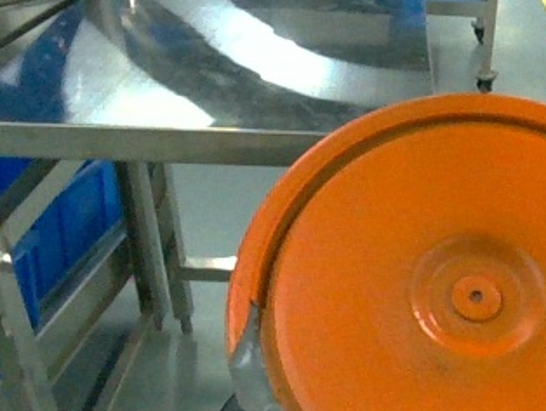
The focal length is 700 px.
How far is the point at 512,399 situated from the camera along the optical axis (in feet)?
0.208

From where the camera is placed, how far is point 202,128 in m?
0.709

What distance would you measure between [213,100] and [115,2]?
43.9cm

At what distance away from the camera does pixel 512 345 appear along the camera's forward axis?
65mm

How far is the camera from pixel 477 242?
0.218ft

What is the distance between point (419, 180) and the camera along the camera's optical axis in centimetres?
6.7

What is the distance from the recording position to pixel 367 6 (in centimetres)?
108.2

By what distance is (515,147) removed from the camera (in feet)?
0.215

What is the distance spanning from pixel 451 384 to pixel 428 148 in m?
0.023

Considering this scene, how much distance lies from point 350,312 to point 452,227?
0.042 ft

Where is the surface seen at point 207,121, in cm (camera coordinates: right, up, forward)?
(-6.4, 8.5, 72.3)

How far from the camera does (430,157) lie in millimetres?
67

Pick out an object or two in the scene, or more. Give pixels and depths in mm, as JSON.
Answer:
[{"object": "round orange cap", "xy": [482, 319], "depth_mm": 65}]

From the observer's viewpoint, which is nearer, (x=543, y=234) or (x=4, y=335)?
(x=543, y=234)

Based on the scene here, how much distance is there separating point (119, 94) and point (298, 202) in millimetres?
750

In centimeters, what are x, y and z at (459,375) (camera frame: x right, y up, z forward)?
(1.8, -1.6, 6.5)

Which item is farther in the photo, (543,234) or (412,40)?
(412,40)
